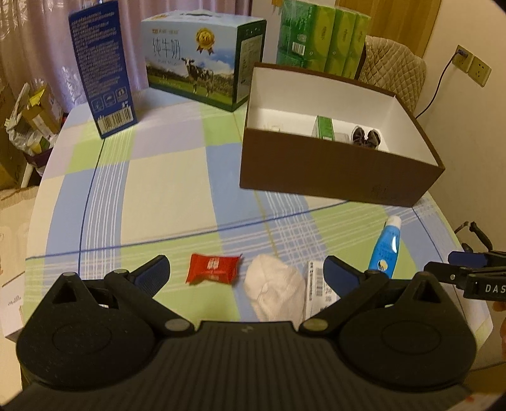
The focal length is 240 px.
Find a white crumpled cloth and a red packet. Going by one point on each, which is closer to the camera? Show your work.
White crumpled cloth: pixel (274, 291), depth ~ 22.7 cm
Red packet: pixel (212, 269), depth ~ 27.0 cm
Depths: 22.7 < 27.0
Closer: white crumpled cloth
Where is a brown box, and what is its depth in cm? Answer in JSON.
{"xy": [335, 177], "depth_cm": 33.6}
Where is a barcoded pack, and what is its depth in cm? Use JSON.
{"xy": [318, 286], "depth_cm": 26.3}
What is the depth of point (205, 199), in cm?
35.9
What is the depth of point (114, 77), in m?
0.348
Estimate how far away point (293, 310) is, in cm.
23.0
